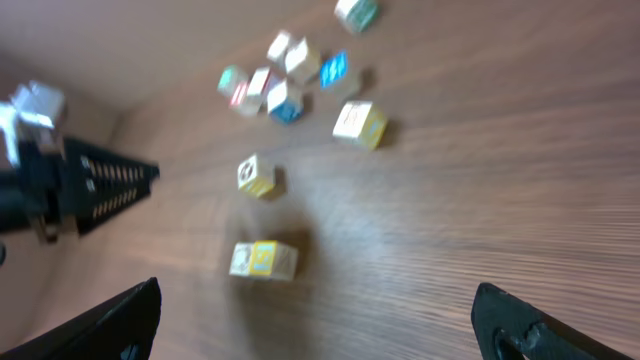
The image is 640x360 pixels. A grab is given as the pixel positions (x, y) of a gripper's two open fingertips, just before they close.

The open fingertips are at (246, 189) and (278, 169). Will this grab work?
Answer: Yes

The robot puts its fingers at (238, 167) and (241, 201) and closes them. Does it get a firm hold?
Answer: No

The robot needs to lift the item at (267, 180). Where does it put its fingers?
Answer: [[245, 194], [280, 168]]

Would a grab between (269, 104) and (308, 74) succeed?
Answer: No

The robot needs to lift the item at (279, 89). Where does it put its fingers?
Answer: [[270, 118], [311, 89]]

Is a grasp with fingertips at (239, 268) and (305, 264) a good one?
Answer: Yes

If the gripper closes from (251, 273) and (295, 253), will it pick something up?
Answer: No

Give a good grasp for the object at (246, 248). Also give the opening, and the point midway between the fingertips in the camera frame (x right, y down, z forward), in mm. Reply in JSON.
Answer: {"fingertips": [[265, 291], [274, 237]], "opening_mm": 52, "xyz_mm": [-45, 83, 316]}

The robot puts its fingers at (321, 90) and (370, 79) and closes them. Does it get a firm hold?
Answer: Yes

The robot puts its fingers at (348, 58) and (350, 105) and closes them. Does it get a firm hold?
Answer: Yes

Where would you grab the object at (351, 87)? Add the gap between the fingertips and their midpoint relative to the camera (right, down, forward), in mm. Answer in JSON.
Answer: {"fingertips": [[324, 94], [367, 71]], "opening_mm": 54, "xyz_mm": [31, -103, 349]}

